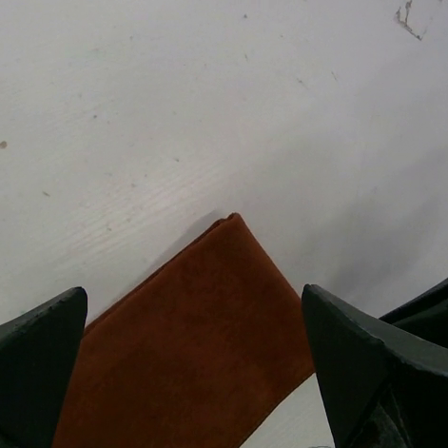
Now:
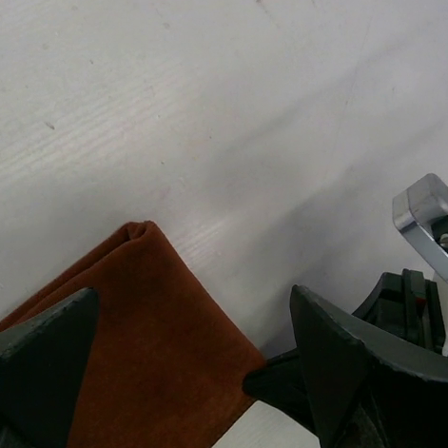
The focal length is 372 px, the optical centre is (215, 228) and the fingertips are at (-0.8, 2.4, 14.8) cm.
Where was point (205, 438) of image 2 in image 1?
[275, 395]
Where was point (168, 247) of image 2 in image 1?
[248, 233]
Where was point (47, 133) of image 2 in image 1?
[174, 164]
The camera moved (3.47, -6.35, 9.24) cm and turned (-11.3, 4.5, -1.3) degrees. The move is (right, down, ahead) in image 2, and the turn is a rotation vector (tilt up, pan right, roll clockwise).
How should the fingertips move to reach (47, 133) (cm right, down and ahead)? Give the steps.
In image 1: (174, 164)
Lens distortion: small
With the camera's turn undone = (174, 164) rotated by (11.3, -4.5, 1.3) degrees = (143, 82)
Parallax in x = 143 - 47 = 96 px
Pixels from centre = 143 - 215 = -72 px
Depth = (focal length * move right - pixels from centre * move ahead) / parallax = (372 * 3.47 - (-72) * 9.24) / 96 = (1290.84 - (-665.28)) / 96 = 1956.12 / 96 = 20.4 cm
Right of the camera = (x - centre x) * depth / focal length = (47 - 215) * 20.4 / 372 = -9.2 cm
Down from the camera = (y - centre y) * depth / focal length = (133 - 228) * 20.4 / 372 = -5.2 cm
Offset = (right, down, depth) - fingertips = (-9.2, -5.2, 20.4) - (-0.8, 2.4, 14.8) = (-8.4, -7.6, 5.6) cm
Would closing now pinch that exact spot? no
